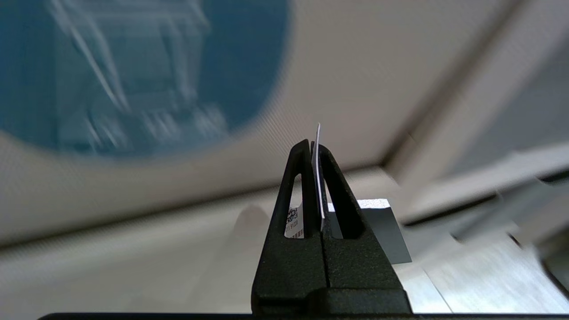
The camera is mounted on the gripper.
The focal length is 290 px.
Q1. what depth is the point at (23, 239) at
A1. Approximately 144 mm

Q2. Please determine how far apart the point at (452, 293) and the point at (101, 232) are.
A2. Approximately 865 mm

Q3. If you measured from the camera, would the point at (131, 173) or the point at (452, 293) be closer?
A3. The point at (131, 173)

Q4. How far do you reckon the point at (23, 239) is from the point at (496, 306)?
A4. Approximately 979 mm

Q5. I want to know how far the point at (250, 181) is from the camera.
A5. Approximately 176 mm

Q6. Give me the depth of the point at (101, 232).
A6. Approximately 156 mm

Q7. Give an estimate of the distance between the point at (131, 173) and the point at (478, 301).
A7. Approximately 916 mm

